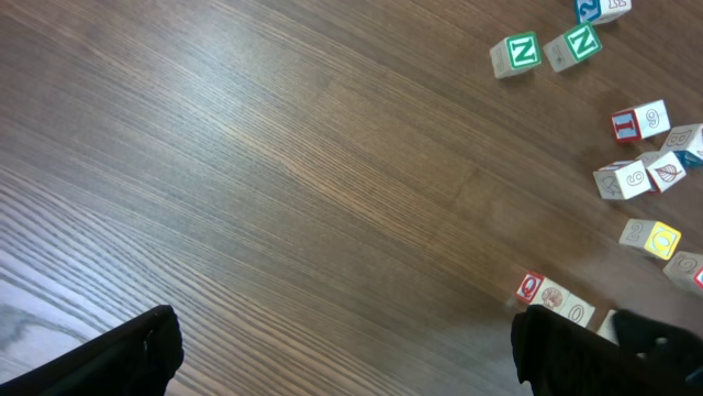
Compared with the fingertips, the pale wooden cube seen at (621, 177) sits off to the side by 25.5 centimetres to the right.
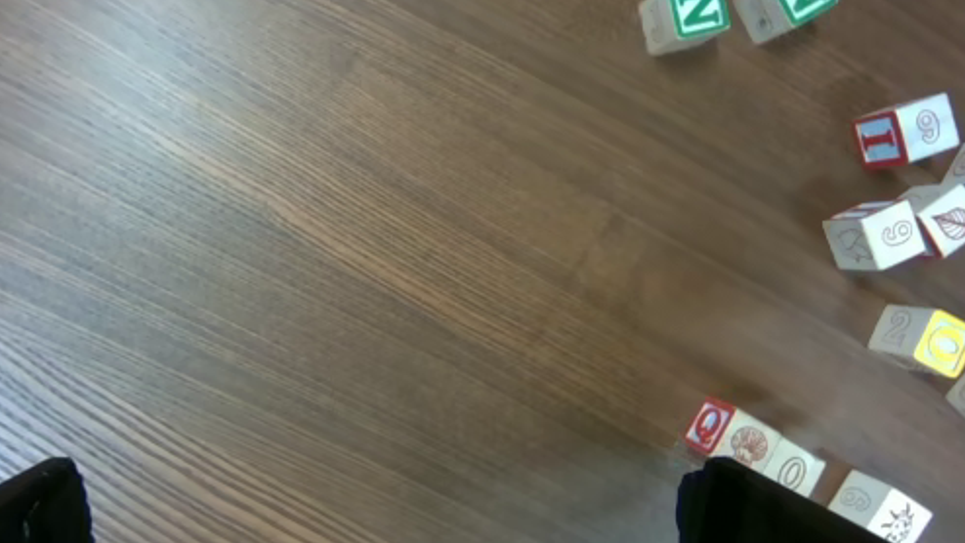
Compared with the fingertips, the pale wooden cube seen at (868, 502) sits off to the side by 25.3 centimetres to the right.
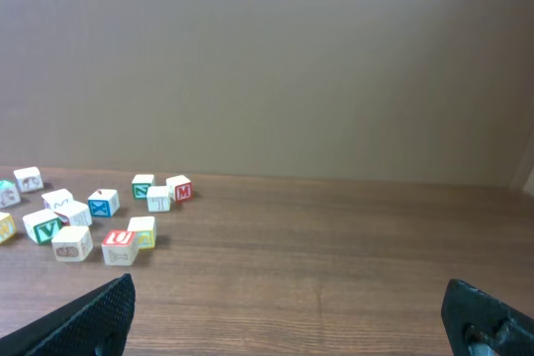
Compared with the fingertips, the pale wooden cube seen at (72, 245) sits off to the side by 25.2 centimetres to the left.
